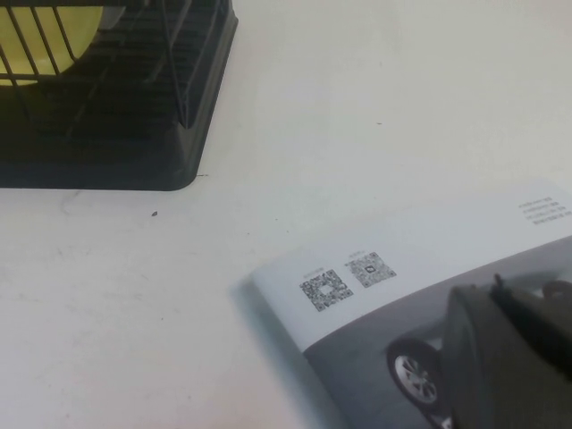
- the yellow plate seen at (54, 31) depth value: 40 cm.
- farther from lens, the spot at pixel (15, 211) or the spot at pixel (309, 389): The spot at pixel (15, 211).
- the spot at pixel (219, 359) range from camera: 26 cm.
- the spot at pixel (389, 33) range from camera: 54 cm.
